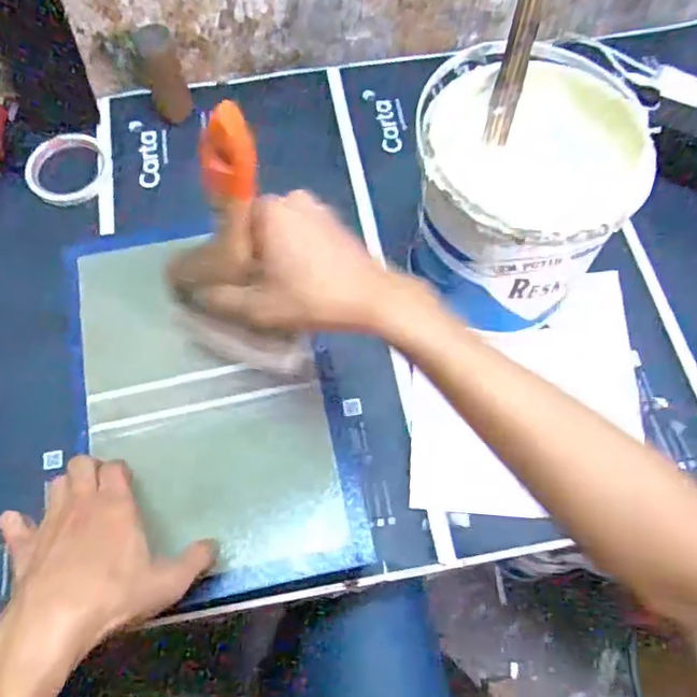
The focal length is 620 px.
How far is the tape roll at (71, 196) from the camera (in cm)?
70.3
